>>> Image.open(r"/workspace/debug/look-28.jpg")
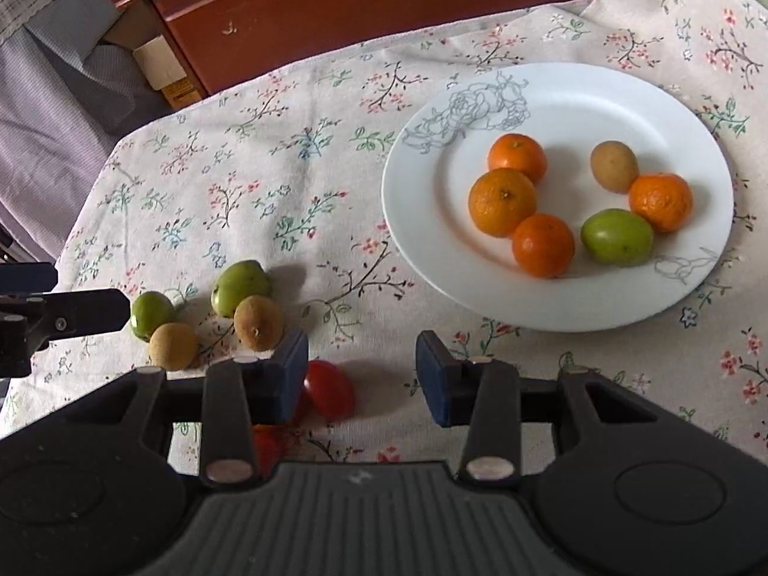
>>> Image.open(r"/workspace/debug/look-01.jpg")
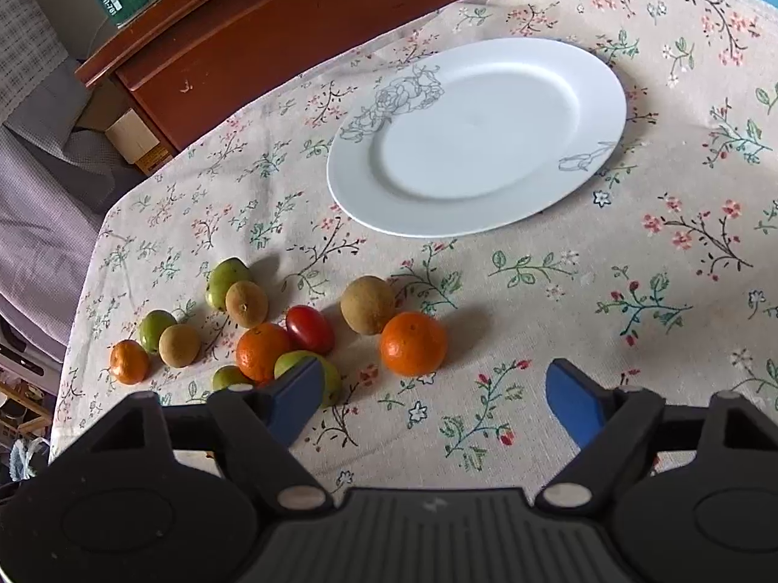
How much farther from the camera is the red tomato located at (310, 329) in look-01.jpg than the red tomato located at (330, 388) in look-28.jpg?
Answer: 3.9 centimeters.
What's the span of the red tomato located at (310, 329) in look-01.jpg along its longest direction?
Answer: ~3.2 centimeters.
